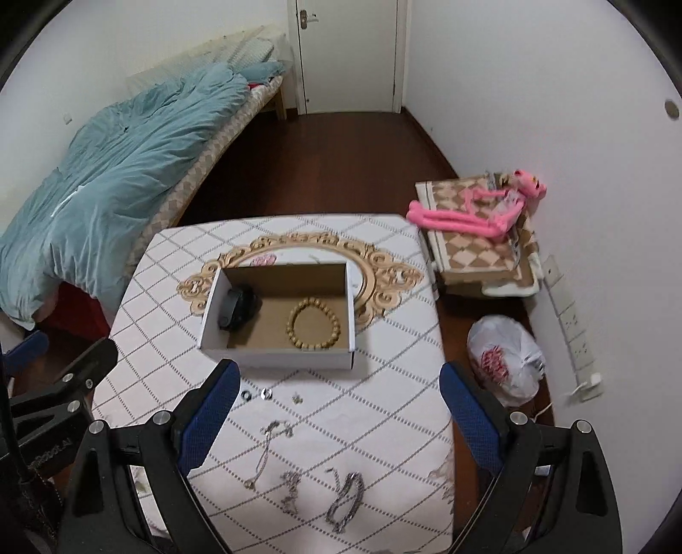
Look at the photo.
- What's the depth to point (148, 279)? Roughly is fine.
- Roughly 0.4 m from the viewpoint.
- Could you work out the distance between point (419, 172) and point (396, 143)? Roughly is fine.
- Around 0.4 m.
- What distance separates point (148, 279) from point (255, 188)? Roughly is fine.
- Just about 1.1 m.
